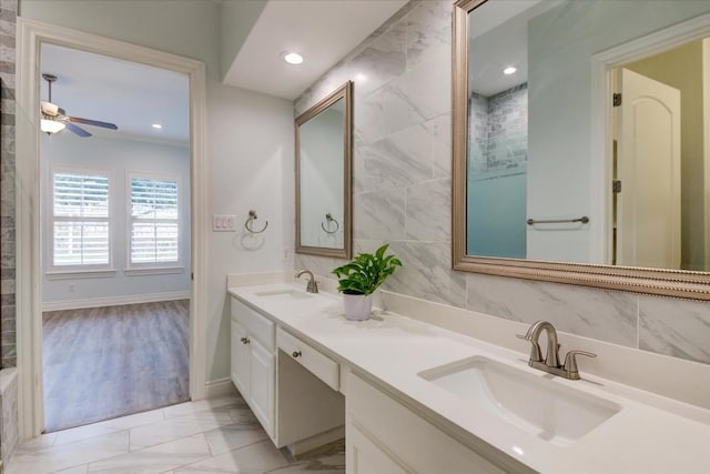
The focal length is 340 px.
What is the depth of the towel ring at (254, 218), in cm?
259.0
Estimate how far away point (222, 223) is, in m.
2.48
